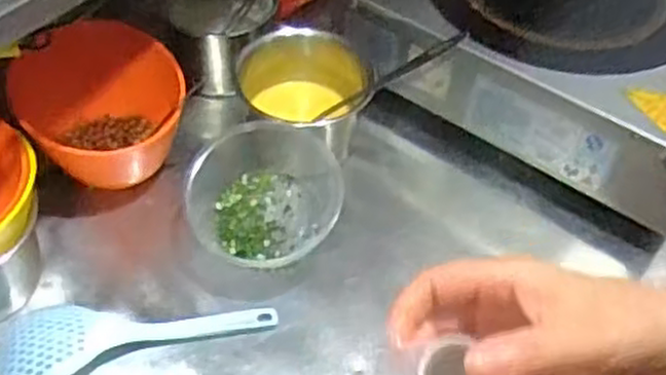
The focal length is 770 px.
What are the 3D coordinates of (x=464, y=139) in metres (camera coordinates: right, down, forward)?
(0.139, -0.051, 0.842)

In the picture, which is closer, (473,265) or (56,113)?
(473,265)

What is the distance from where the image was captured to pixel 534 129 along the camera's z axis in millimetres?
772

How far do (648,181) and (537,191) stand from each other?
0.12 m

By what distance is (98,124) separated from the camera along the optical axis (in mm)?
784

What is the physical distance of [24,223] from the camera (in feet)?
2.09

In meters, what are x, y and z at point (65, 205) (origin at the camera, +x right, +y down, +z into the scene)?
(-0.297, 0.020, 0.837)

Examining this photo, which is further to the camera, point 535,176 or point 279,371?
point 535,176

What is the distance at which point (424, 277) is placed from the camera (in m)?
0.39

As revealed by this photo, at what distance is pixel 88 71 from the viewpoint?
77.4 centimetres

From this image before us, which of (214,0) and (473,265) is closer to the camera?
(473,265)

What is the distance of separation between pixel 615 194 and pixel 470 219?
14.4 centimetres

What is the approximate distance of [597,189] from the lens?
0.77 metres

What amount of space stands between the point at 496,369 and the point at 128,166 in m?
0.51

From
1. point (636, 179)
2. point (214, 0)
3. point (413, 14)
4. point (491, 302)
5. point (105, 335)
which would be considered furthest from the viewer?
point (214, 0)

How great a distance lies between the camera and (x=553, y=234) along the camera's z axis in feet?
2.65

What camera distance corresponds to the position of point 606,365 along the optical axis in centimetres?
35.2

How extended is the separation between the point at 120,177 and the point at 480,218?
37.4 centimetres

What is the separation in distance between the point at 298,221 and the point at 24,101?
0.953 feet

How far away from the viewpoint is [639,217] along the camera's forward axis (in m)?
0.76

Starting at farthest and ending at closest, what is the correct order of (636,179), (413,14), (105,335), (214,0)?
(214,0)
(413,14)
(636,179)
(105,335)

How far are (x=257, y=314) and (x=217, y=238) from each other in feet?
0.29

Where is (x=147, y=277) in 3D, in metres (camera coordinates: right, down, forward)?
(-0.173, 0.084, 0.710)
